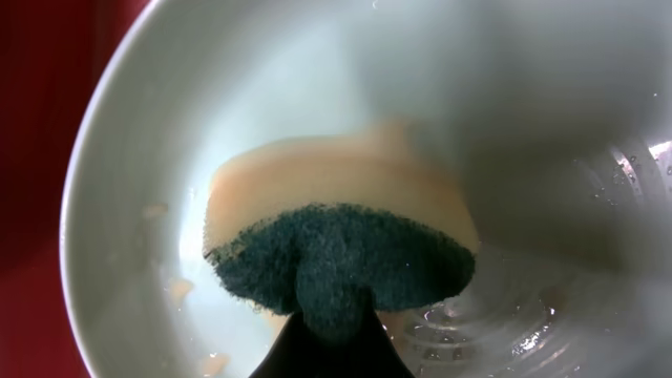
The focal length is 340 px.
Can you tell how far point (176,264) is from the camera?
[A] 39.6 cm
[B] 19.1 cm
[C] 82.2 cm
[D] 9.2 cm
=> [D] 9.2 cm
From the camera, how far is point (498,47)?
[A] 7.2 cm
[B] 4.9 cm
=> [A] 7.2 cm
I'd like the distance from the camera to point (302,162).
[A] 0.8 cm
[B] 3.7 cm
[C] 7.9 cm
[D] 1.8 cm
=> [C] 7.9 cm
